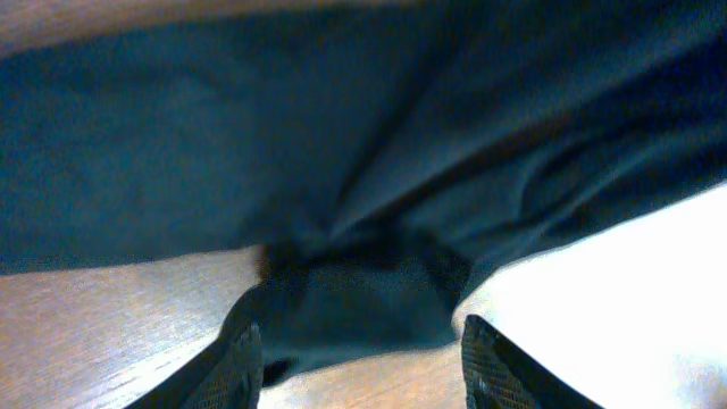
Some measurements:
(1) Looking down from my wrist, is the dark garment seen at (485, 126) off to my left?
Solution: No.
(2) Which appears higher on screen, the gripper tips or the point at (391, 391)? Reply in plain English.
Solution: The gripper tips are higher in the 2D image.
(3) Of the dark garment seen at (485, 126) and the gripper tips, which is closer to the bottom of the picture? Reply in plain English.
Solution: The gripper tips are nearer the bottom of the picture than the dark garment seen at (485, 126).
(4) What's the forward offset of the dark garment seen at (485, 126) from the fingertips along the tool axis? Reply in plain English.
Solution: Ignoring sideways offset, the dark garment seen at (485, 126) is ahead of the fingertips along the gripper's axis by 148 millimetres.
